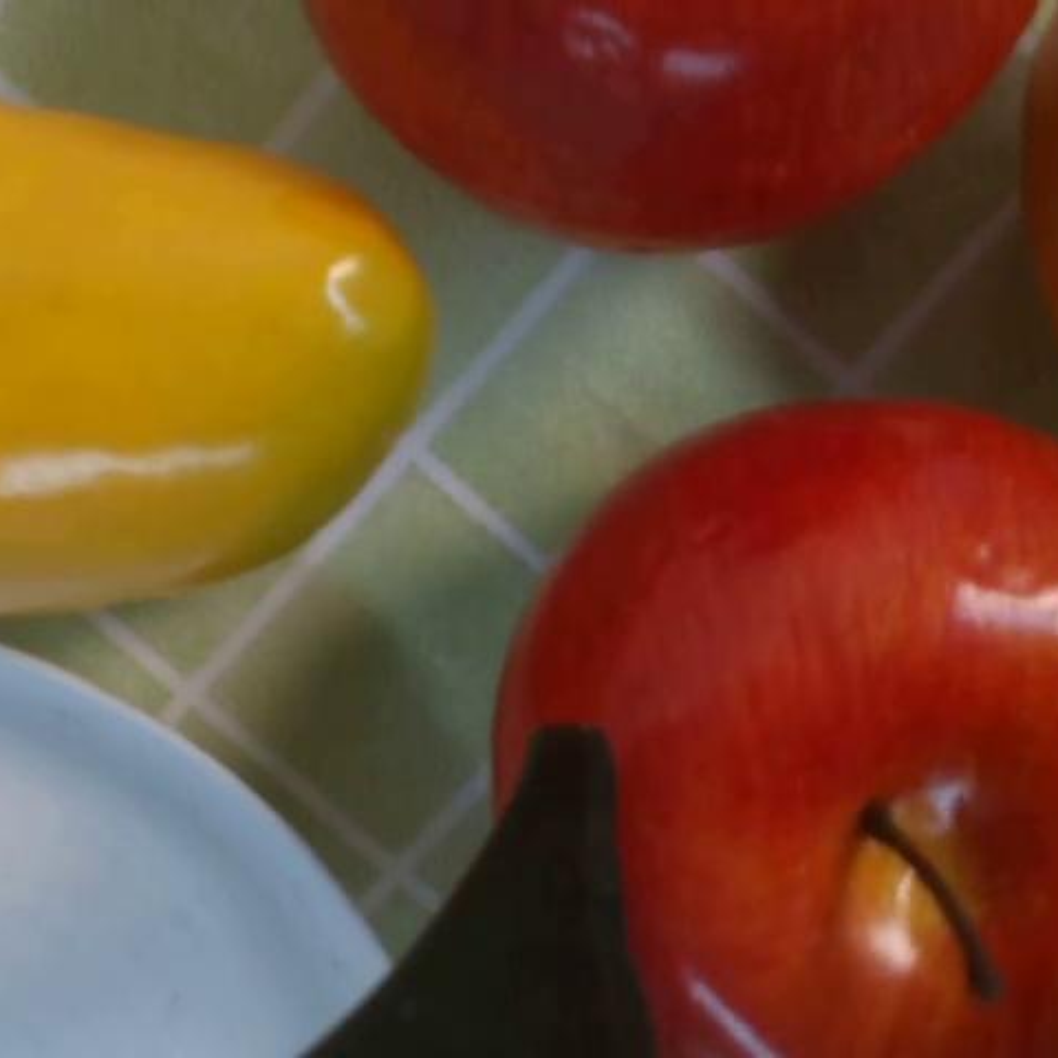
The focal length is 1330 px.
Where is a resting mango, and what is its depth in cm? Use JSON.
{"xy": [122, 353], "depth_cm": 13.0}
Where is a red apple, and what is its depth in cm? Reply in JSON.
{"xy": [898, 666], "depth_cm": 11.9}
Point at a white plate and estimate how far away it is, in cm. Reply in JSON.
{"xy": [49, 882], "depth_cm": 18.9}
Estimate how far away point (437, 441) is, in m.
0.181
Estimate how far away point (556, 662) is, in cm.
12.7
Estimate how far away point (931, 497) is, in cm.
12.2
